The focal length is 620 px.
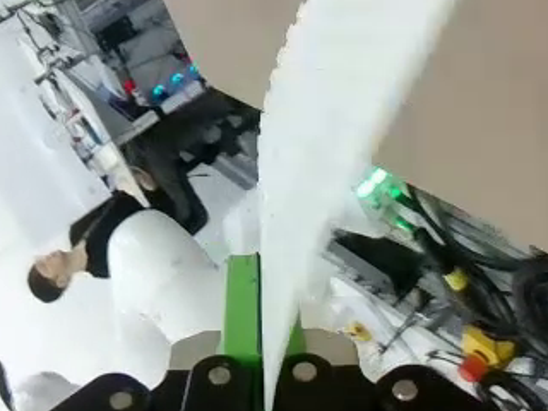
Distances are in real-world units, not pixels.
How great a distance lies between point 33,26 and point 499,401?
2.430m

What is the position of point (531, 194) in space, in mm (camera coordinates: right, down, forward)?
(189, -6, 432)

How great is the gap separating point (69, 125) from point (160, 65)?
2.257ft

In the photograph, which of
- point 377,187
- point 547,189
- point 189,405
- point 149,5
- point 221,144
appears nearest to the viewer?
point 189,405

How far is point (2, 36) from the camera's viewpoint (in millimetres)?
2511

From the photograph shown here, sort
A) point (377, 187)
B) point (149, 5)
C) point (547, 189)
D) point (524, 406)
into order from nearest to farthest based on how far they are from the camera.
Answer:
1. point (547, 189)
2. point (377, 187)
3. point (524, 406)
4. point (149, 5)

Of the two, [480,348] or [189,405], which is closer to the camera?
[189,405]

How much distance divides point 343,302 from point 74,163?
1746 mm

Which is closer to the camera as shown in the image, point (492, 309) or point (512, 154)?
point (512, 154)

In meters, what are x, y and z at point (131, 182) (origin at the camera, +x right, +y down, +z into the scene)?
(-0.597, -0.091, 2.556)

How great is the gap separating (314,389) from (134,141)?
2.892m

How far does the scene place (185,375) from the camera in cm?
11.4

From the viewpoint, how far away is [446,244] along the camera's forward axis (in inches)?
31.64

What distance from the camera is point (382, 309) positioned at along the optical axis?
3.680ft

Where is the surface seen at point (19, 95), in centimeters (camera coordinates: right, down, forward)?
(-111.5, -46.1, 253.8)

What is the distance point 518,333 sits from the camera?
0.839m

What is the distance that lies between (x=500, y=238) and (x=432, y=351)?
367 millimetres

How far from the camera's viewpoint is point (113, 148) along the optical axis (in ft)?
8.005

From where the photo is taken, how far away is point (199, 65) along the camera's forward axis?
0.830 metres

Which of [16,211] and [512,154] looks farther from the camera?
[16,211]

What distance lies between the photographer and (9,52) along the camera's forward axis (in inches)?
99.37

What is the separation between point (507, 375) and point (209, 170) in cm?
247.1

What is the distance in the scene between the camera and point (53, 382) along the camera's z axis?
90.1 centimetres
